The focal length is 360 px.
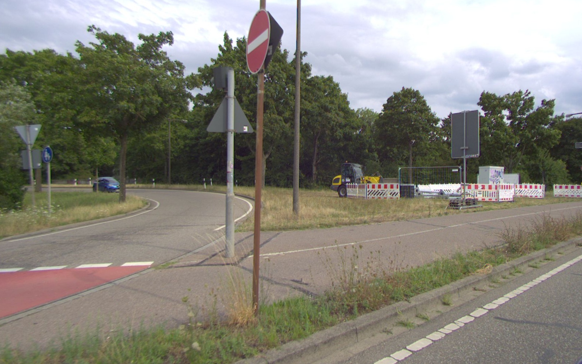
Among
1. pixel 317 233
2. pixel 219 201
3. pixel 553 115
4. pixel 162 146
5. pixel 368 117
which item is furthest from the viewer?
pixel 368 117

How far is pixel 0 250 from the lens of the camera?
794 centimetres

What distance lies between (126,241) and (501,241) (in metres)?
8.27

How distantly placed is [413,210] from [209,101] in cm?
2423

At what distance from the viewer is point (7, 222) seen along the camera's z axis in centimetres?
1084

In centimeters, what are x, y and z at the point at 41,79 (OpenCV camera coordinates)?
(-1286, -506, 1902)

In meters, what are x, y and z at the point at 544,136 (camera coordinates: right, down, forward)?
(28.90, -4.93, 39.65)

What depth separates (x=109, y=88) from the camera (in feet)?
60.7

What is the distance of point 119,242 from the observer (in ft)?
27.2

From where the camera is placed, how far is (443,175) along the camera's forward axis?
42.6 m

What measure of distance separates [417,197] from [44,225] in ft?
53.9

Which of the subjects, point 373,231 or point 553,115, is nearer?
point 373,231

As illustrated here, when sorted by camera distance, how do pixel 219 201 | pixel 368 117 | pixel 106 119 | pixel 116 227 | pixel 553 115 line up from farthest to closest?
pixel 368 117 → pixel 553 115 → pixel 219 201 → pixel 106 119 → pixel 116 227

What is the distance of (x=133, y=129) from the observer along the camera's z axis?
861 inches

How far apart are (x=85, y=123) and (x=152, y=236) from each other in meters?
14.3

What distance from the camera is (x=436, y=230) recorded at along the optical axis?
909 centimetres

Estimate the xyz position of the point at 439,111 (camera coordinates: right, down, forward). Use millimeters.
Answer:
(18138, -8325, 42923)

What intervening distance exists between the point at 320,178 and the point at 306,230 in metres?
36.3

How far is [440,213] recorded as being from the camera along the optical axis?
12.6m

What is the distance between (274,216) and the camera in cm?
1123

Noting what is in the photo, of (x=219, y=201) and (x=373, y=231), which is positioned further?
(x=219, y=201)

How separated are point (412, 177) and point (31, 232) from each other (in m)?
37.8

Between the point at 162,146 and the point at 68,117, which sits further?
the point at 162,146
